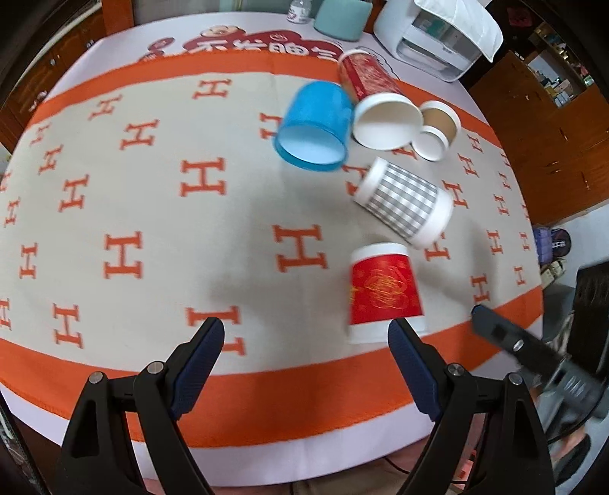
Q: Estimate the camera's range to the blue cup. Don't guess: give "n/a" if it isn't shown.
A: 19.2 centimetres.
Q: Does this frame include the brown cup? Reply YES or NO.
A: YES.
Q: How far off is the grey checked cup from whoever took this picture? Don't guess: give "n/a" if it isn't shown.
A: 20.4 centimetres.
